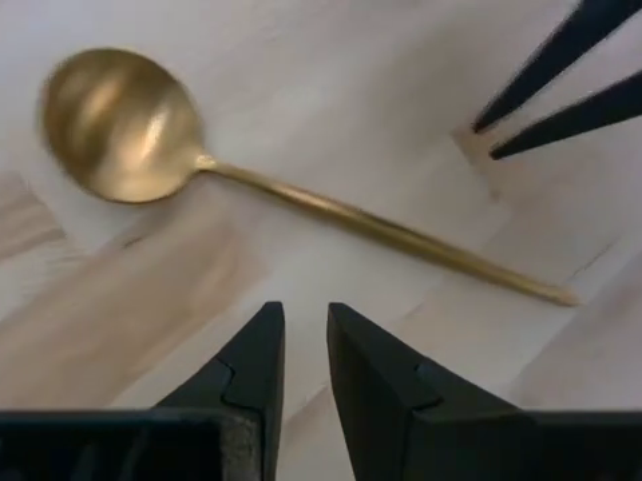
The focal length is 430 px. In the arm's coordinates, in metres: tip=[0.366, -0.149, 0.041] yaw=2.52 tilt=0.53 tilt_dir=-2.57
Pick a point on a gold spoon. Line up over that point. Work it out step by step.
Gold spoon: pixel (122, 124)
Spot straight below the gripper: (268, 315)
Error right in the picture ≈ -0.053 m
Error up in the picture ≈ 0.068 m
Picture right, in the arm's axes = (cos(yaw), sin(yaw)) = (cos(2.52), sin(2.52)) = (-0.813, 0.582)
Picture up, in the arm's axes = (-sin(yaw), cos(yaw)) = (-0.582, -0.813)
Move = error right * picture right + error up * picture up = -0.053 * (-0.813, 0.582) + 0.068 * (-0.582, -0.813) = (0.004, -0.086) m
New position = tip + move = (0.366, -0.149) + (0.004, -0.086) = (0.370, -0.235) m
Length of the move = sqrt(0.004^2 + (-0.086)^2) = 0.086 m
Lined up already (within 0.02 m)? 0.086 >= 0.02, so no
